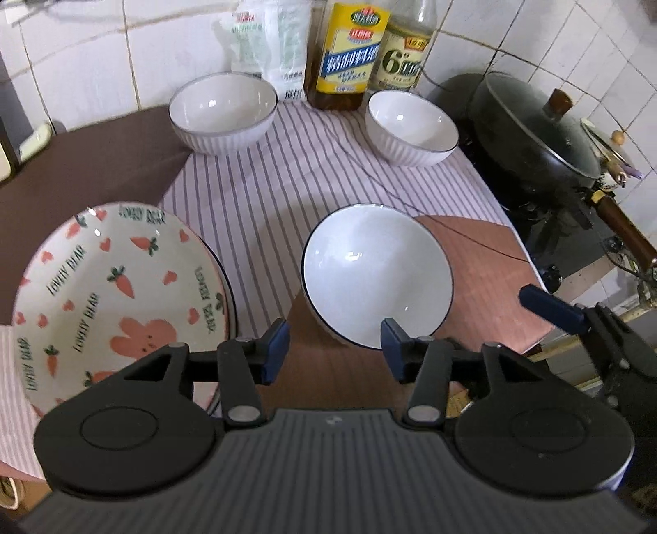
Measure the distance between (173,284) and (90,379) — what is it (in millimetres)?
107

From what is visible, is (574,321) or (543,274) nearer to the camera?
(574,321)

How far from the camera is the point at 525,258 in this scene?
341 millimetres

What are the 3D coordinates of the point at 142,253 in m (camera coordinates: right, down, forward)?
(-0.157, 0.000, 0.220)

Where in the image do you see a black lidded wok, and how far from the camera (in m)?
[538,127], 0.327 m

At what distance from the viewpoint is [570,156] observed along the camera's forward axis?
31.5cm

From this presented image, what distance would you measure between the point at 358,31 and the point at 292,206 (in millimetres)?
226

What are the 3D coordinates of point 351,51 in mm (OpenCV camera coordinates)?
(24, -246, 315)

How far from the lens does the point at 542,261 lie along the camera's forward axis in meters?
0.45

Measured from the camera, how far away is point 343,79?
352mm

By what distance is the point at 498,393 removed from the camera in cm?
6.2

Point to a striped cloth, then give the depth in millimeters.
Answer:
[279,185], 311 millimeters

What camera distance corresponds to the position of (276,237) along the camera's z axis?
281 mm

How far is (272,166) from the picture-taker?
32.1 centimetres

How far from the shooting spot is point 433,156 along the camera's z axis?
315 millimetres

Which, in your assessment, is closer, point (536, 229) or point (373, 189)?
point (373, 189)

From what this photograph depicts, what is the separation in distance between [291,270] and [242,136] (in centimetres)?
13.5

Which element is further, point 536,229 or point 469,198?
point 536,229

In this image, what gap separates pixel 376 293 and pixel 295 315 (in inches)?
2.79
